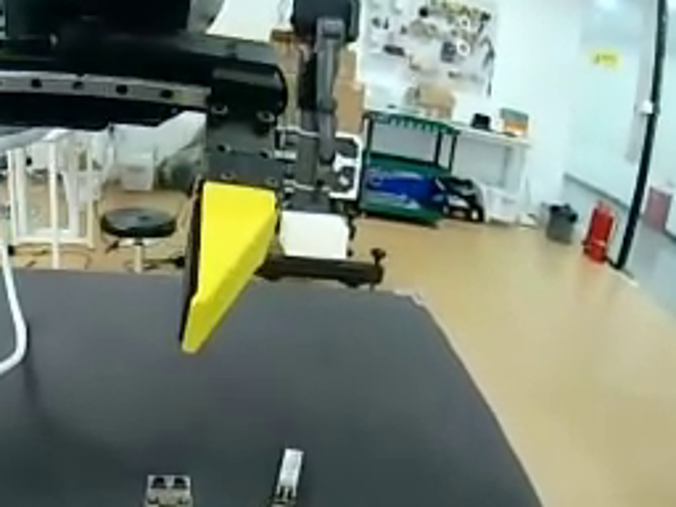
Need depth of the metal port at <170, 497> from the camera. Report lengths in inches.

5.9 in.

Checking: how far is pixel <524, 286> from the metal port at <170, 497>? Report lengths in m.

3.147 m.

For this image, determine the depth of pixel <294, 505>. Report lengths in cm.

36.5 cm.

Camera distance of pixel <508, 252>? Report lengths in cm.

366.9 cm.

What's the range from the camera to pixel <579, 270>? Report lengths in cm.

362.8 cm.

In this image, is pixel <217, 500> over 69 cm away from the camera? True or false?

False.

